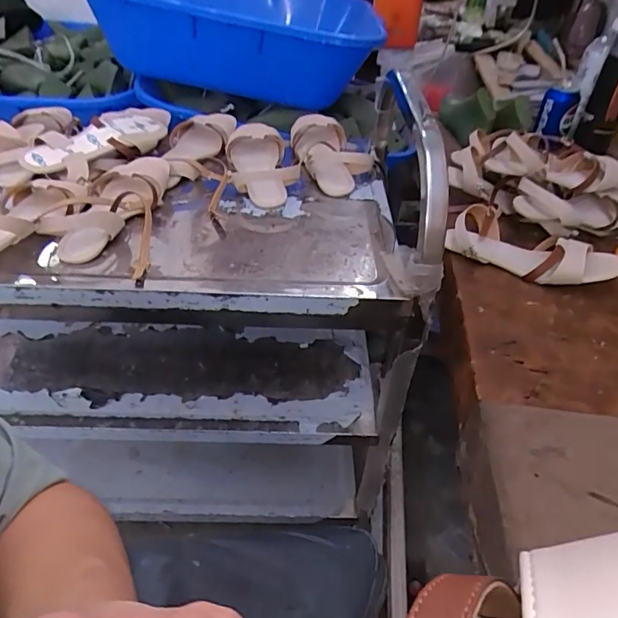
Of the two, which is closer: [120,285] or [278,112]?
[120,285]

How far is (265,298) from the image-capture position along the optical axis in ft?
1.82

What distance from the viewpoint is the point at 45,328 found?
34.40 inches

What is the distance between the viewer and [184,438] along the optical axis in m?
0.73

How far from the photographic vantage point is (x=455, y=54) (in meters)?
1.70

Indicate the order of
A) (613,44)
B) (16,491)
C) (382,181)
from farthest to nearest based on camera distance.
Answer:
(613,44), (382,181), (16,491)

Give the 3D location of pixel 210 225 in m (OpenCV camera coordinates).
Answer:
(-0.137, -0.117, 0.674)

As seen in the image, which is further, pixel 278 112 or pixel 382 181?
pixel 278 112

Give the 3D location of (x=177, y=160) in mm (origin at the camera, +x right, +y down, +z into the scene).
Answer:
(-204, -229, 749)

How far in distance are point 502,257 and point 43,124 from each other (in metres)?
0.76

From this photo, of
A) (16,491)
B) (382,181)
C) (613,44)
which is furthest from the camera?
(613,44)

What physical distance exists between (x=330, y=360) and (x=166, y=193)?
0.39 m

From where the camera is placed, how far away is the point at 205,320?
1.907 feet

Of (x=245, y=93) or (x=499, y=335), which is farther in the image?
(x=245, y=93)

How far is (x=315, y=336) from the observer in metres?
0.84

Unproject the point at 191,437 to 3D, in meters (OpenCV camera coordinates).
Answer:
(-0.178, 0.195, 0.735)

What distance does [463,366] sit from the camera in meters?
0.56

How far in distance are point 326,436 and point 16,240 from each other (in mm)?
494

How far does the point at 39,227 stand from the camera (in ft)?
1.93

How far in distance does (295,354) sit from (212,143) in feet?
1.29

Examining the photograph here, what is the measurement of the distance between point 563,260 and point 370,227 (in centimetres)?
25.4

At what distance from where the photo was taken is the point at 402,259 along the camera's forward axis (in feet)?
1.95

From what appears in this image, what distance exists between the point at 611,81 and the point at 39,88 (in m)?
1.17
